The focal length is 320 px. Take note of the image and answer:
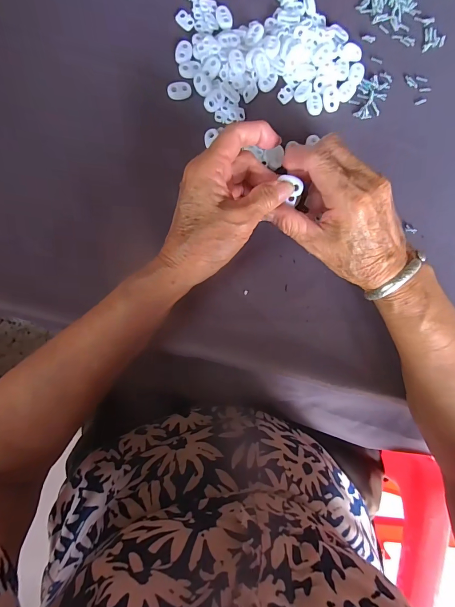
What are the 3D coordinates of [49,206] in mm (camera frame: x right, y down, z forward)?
(-168, -92, 306)

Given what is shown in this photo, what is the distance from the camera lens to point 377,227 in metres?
0.238

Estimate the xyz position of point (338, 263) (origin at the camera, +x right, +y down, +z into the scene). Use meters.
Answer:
(0.091, -0.033, 0.264)

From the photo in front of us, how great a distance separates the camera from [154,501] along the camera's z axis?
27.4 cm

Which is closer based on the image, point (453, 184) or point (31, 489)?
point (31, 489)

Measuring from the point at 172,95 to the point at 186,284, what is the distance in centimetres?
20.0

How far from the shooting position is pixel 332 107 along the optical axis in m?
0.325

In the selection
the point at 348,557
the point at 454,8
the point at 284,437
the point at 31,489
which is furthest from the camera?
the point at 454,8

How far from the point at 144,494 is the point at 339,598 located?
0.160 m

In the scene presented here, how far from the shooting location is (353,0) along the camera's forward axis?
344mm

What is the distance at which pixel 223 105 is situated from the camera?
0.312 meters

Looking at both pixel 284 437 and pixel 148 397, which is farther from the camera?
pixel 148 397

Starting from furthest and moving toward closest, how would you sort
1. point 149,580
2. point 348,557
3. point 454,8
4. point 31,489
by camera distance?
point 454,8, point 31,489, point 348,557, point 149,580

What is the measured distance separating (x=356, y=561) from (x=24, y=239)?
370mm

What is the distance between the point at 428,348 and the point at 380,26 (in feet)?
1.113

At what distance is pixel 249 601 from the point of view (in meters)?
0.177

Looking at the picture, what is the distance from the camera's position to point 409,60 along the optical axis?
0.345 meters

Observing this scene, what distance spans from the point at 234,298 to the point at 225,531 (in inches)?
7.03

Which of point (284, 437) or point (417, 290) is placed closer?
point (417, 290)

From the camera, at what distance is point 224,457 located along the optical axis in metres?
0.292

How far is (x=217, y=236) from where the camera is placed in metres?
0.230

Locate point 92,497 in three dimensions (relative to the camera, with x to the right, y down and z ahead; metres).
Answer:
(-0.129, 0.185, 0.308)

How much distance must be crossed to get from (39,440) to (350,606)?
0.235 metres
